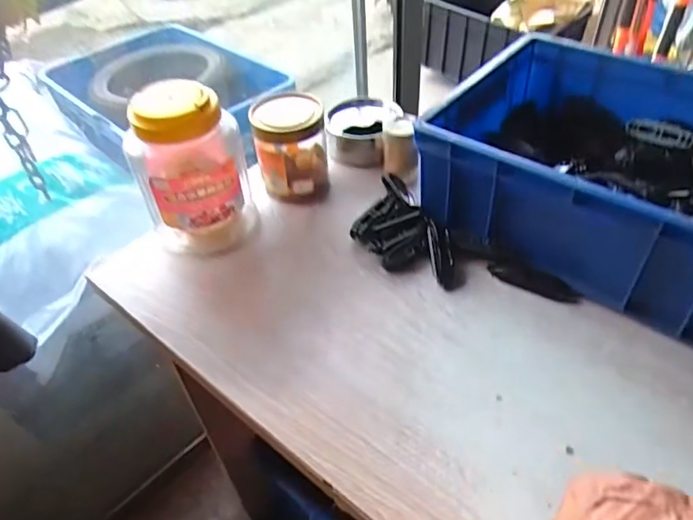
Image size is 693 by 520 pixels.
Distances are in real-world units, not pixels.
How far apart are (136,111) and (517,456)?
0.452m

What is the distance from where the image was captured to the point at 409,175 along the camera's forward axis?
25.66 inches

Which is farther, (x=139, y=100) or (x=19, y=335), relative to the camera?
(x=19, y=335)

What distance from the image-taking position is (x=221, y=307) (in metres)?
0.537

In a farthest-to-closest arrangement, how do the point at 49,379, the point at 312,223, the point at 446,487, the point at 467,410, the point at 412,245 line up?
the point at 49,379, the point at 312,223, the point at 412,245, the point at 467,410, the point at 446,487

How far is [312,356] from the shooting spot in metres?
0.493

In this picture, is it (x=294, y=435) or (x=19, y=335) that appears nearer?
(x=294, y=435)

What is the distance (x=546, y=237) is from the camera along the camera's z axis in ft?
1.634

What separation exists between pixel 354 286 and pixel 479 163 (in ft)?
0.574

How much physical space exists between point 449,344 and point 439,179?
0.174 m

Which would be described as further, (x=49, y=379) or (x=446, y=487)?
(x=49, y=379)

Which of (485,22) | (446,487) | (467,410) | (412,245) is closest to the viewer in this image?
(446,487)

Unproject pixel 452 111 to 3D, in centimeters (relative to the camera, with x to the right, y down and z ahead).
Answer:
(11.4, -15.9, 56.1)

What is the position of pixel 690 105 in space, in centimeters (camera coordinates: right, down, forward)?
(37.8, -17.0, 57.6)

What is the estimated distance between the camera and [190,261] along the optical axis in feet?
1.951

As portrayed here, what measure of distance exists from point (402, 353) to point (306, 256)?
17.4 centimetres

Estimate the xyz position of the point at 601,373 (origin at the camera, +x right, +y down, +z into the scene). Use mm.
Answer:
(224, 100, 460)

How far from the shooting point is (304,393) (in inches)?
18.30

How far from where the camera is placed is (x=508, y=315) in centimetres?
51.3

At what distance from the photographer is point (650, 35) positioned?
1.795 metres

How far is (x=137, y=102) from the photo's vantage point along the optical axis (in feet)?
1.632

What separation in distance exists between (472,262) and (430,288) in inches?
2.26
